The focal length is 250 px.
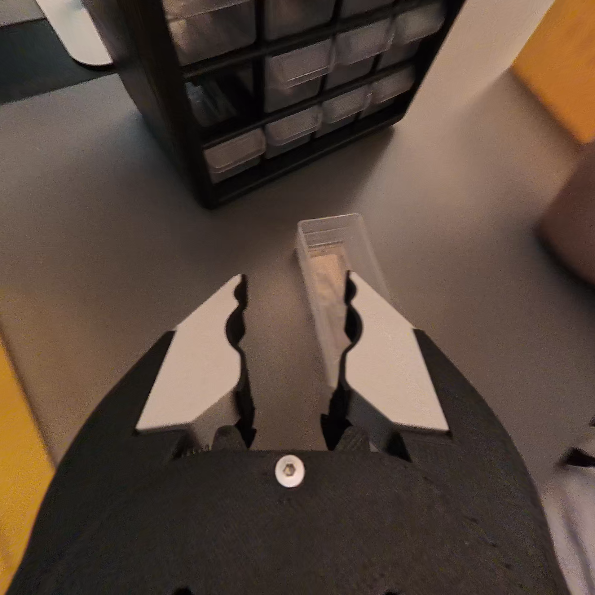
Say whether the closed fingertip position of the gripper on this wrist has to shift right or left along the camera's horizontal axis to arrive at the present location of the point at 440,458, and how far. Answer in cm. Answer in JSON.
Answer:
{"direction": "right", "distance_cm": 3.2}

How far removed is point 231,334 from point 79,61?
1.290 ft

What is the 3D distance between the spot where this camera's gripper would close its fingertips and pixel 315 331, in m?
0.085

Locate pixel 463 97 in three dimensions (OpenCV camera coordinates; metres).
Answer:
(0.226, -0.273, 0.340)

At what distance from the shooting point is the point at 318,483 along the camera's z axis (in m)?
0.048

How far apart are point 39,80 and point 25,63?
0.100 ft

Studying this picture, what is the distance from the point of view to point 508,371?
0.234 metres

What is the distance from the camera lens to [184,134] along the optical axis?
0.531ft

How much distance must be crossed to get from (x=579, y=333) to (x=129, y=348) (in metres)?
0.426

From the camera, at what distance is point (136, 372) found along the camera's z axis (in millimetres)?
76

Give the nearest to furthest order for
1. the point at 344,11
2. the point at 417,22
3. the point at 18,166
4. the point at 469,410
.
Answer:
1. the point at 469,410
2. the point at 344,11
3. the point at 417,22
4. the point at 18,166

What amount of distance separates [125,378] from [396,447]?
3.08 inches

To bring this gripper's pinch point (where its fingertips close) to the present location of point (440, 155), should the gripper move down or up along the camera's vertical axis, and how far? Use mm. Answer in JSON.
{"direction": "up", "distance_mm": 158}

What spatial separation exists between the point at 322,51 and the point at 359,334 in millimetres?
207

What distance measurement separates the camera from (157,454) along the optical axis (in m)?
0.057

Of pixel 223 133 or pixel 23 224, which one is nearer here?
pixel 223 133

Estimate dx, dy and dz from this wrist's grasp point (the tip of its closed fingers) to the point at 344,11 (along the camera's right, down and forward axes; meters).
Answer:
(0.032, -0.180, 0.016)

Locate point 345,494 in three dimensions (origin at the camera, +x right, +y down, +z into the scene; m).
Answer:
(0.009, 0.037, 0.047)

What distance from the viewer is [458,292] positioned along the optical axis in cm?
25.2

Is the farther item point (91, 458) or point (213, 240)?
point (213, 240)

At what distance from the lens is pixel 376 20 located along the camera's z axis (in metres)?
0.186

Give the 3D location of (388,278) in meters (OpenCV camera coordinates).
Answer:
(0.090, -0.019, 0.248)

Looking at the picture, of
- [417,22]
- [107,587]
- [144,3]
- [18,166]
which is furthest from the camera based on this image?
[18,166]

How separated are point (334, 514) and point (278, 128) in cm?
25.0

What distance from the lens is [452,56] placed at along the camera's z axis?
0.364 meters

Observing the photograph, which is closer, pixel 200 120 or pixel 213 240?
pixel 200 120

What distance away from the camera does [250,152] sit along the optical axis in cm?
21.0
